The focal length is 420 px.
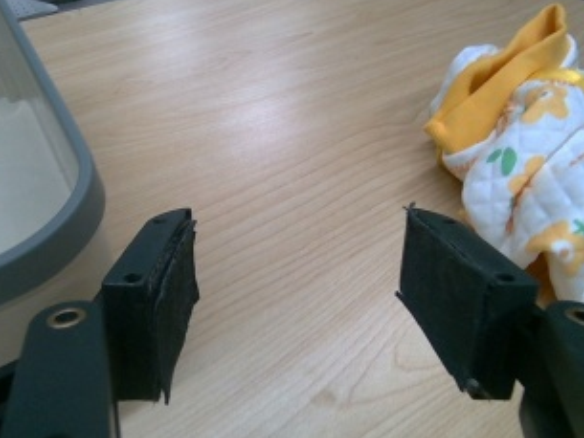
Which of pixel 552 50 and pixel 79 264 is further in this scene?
pixel 552 50

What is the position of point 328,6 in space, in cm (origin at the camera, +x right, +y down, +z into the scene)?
(3.9, -23.2, 45.5)

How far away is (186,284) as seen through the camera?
0.295 feet

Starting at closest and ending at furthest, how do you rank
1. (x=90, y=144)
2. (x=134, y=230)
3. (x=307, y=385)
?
(x=307, y=385) → (x=134, y=230) → (x=90, y=144)

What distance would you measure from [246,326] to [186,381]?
3.6cm

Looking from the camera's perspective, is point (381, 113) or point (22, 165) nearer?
point (22, 165)

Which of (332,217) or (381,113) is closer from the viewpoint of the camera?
(332,217)

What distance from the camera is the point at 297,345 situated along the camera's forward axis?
0.192 meters

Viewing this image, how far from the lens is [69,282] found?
12.8 centimetres

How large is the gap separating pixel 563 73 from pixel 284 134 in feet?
0.545

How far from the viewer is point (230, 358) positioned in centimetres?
18.5

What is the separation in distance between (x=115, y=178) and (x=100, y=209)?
0.480 feet

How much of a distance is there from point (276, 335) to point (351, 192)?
0.352ft

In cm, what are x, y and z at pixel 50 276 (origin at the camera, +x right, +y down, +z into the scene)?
(-7.1, 1.7, 11.6)

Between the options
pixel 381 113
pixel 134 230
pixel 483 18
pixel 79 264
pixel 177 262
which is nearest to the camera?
pixel 177 262

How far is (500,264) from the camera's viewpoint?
0.075m

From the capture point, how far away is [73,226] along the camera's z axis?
0.113m

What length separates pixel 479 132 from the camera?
0.791 feet

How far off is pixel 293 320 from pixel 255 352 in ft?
0.080

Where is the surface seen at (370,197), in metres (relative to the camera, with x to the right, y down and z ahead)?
(0.047, -0.013, 0.259)

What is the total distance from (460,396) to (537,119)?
0.446 ft

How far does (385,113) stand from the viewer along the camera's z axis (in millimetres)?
321

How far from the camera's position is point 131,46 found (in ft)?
1.236
